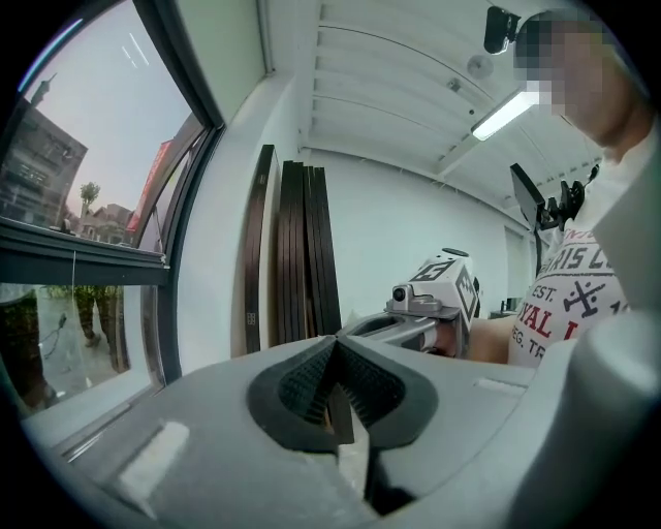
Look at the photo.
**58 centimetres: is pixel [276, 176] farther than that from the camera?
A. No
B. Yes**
B.

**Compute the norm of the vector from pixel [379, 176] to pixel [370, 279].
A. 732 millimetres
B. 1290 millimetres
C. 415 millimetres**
B.

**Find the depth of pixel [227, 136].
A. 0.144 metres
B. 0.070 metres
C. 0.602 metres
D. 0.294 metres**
C.

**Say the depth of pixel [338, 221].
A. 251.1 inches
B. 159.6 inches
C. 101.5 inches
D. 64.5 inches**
D.

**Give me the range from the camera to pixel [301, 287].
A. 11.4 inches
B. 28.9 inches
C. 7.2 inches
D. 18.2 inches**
B.

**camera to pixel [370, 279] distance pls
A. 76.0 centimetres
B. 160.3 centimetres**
B.

